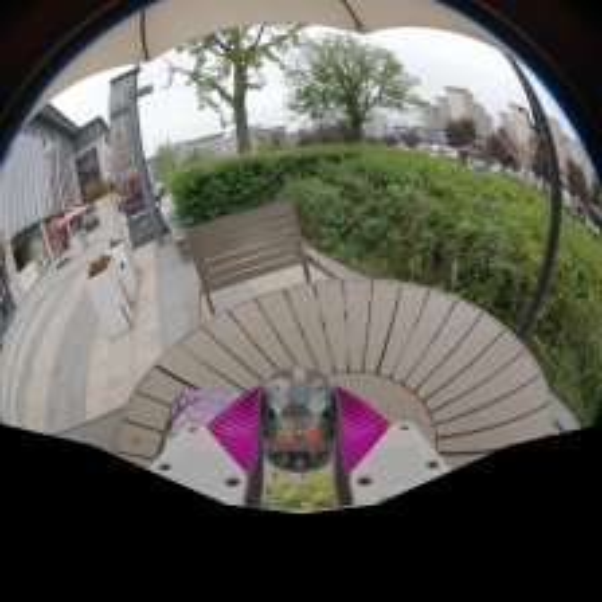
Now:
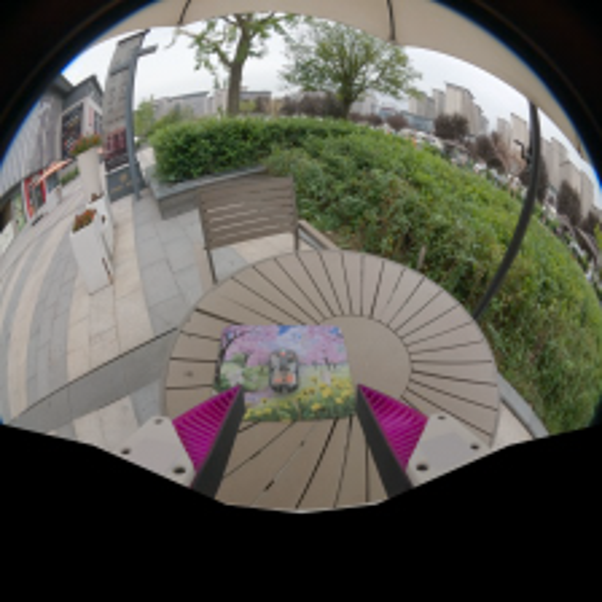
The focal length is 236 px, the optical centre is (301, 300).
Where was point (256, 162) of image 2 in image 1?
[273, 197]
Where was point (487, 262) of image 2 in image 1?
[525, 264]
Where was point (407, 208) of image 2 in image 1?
[431, 221]
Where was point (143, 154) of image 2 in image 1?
[167, 200]
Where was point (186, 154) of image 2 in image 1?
[200, 196]
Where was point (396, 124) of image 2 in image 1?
[411, 142]
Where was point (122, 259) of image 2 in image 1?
[143, 305]
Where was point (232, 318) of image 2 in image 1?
[189, 380]
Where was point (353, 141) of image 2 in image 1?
[366, 160]
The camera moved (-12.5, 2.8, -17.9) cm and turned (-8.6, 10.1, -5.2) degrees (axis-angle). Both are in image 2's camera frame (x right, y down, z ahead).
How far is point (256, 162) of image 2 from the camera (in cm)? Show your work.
Match in image 1: (273, 197)
Lens distortion: too large to triangulate
Depth by eye ≈ 318.7 cm
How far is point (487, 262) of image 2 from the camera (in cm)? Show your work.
Match in image 1: (525, 264)
Lens distortion: too large to triangulate
Depth by eye ≈ 127.9 cm
